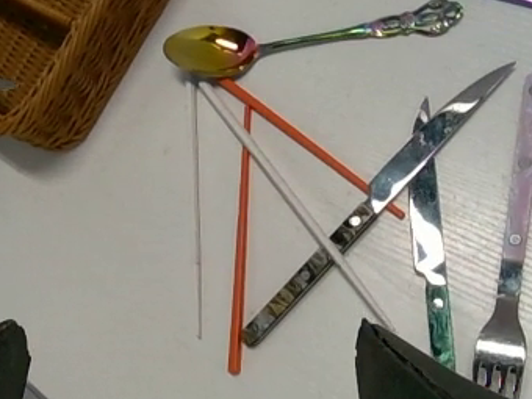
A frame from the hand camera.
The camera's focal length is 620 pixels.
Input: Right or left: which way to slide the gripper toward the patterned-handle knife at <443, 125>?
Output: Right
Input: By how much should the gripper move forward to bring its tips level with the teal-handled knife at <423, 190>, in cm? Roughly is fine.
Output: About 19 centimetres
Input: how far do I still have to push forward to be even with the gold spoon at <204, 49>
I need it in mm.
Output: About 316 millimetres
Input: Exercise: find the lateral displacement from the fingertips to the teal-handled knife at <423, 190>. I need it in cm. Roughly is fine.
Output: Right 13 centimetres
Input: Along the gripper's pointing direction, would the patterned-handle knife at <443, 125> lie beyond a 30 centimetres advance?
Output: Nope
